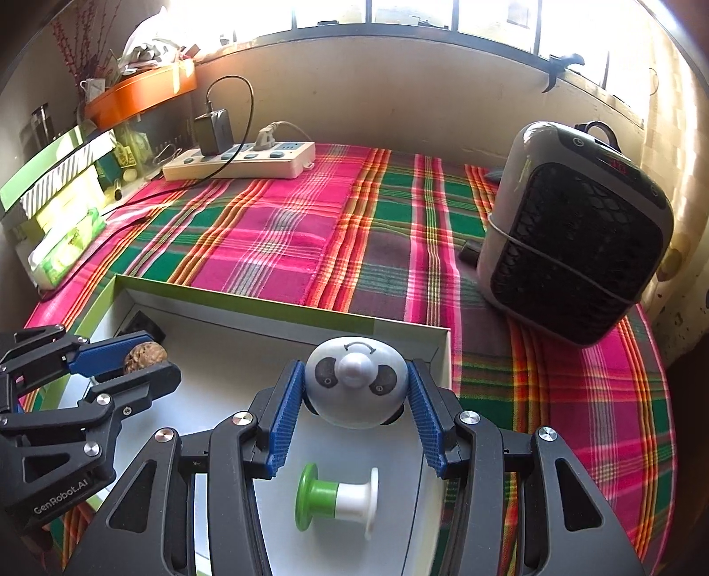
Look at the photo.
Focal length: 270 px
Report the depth value at the grey panda-faced ball @ (x=357, y=381). [millimeters]
=> ~103 mm
The surface at (x=531, y=372) vs the grey fan heater @ (x=576, y=235): is the first one nearer the camera? Reply YES or NO.
=> NO
How long would a straight line from the grey fan heater @ (x=576, y=235) to the grey panda-faced ball @ (x=357, y=381) be (millimeters)?
=> ~133 mm
From the camera, how far is the surface at (x=422, y=477) (millimeters)?
=> ~108 mm
I'd like the distance from the camera to the surface at (x=407, y=421). [millimeters]
=> ~129 mm
From the camera, how far is the surface at (x=427, y=282) (millimeters)?
=> ~194 mm
the surface at (x=144, y=158) vs the surface at (x=326, y=306), which is further away
=> the surface at (x=144, y=158)
I'd like the distance from the camera to the surface at (x=354, y=71). [millimeters]
=> ~339 mm
